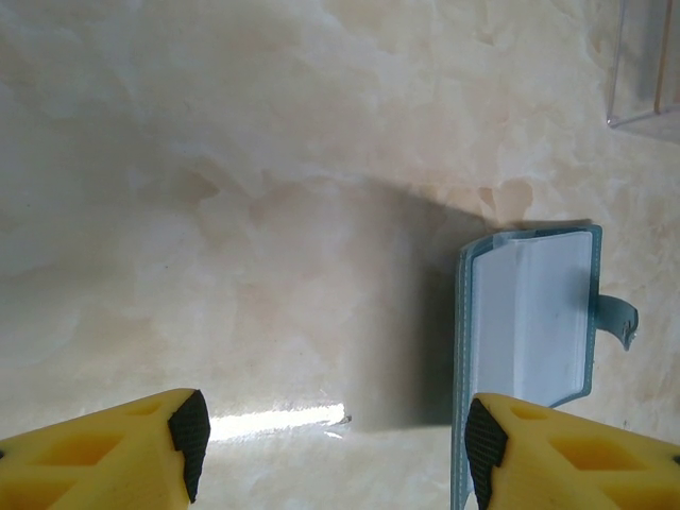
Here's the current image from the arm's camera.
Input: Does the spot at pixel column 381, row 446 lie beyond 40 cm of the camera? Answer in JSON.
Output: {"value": false}
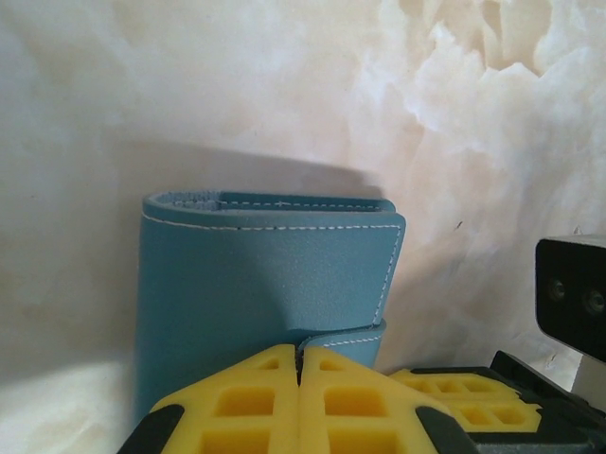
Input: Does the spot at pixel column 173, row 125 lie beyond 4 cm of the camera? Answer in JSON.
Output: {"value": true}
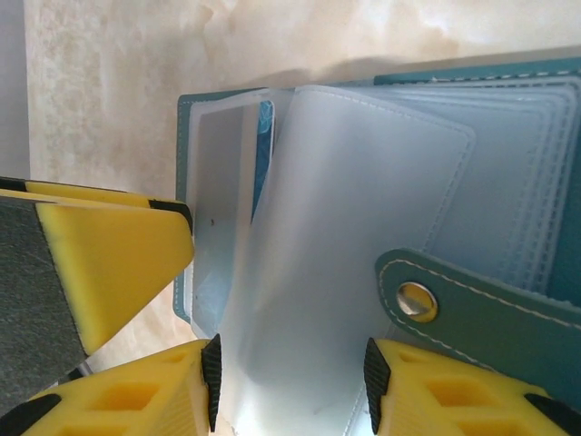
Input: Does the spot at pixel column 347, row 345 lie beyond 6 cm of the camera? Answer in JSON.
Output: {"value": true}
